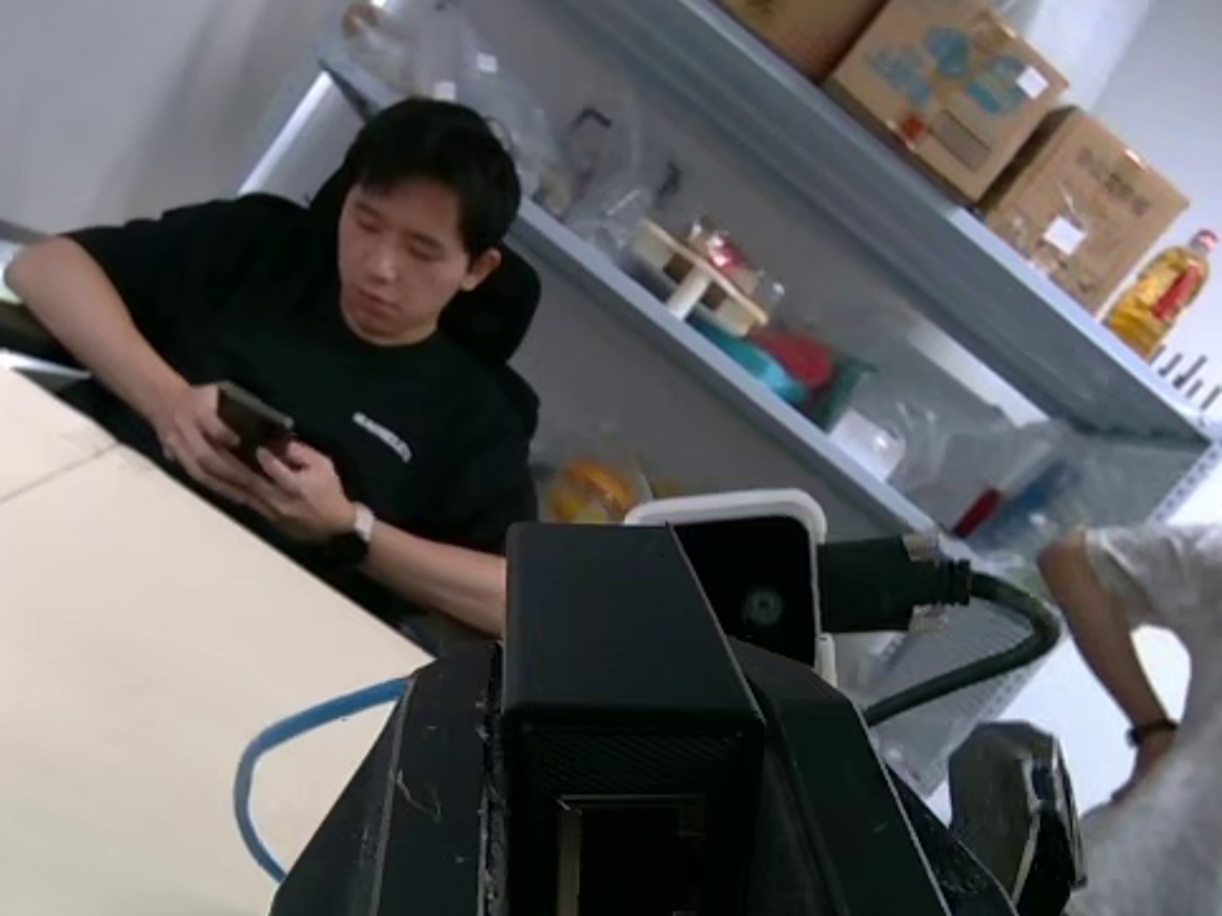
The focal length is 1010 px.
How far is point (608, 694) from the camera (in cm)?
7.4
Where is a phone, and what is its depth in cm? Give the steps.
Pixel: (259, 421)
Opposite edges: (219, 410), (281, 449)
Apparent size = √((281 - 219)² + (449 - 410)²) = 73 px
True size ≈ 6.3 cm
Distance = focal length · true size / apparent size = 1010 · 6.3 / 73 = 87.2 cm
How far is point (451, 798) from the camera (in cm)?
6.6
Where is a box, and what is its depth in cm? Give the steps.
Pixel: (1079, 203)
Opposite edges: (1022, 154), (1141, 256)
Apparent size = √((1141 - 1022)² + (256 - 154)²) = 157 px
True size ≈ 24.0 cm
Distance = focal length · true size / apparent size = 1010 · 24.0 / 157 = 154.4 cm
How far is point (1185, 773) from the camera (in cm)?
105.5
